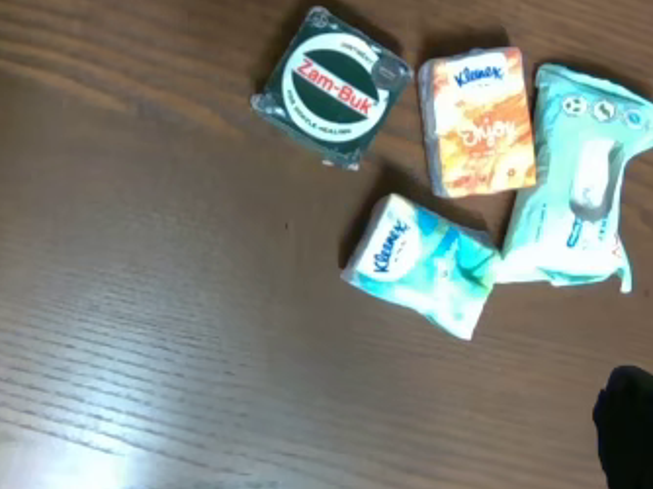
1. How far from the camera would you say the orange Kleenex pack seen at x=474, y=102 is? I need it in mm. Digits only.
328
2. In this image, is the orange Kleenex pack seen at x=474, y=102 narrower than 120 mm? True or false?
True.
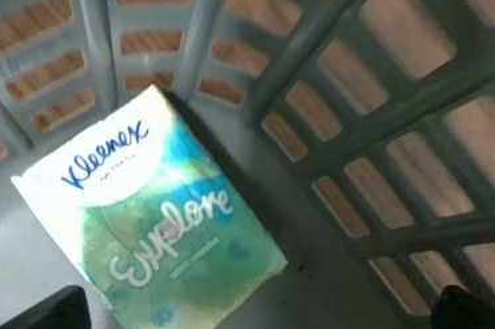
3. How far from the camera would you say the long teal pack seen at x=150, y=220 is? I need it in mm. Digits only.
135
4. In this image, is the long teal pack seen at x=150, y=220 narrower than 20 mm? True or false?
False.
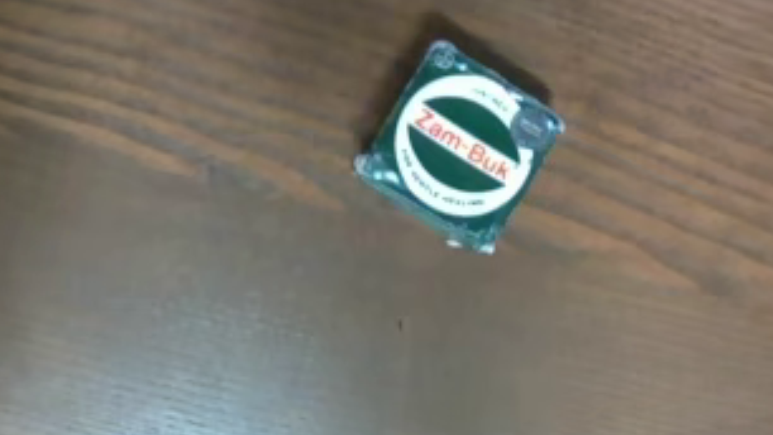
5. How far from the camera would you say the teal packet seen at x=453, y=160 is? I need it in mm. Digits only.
323
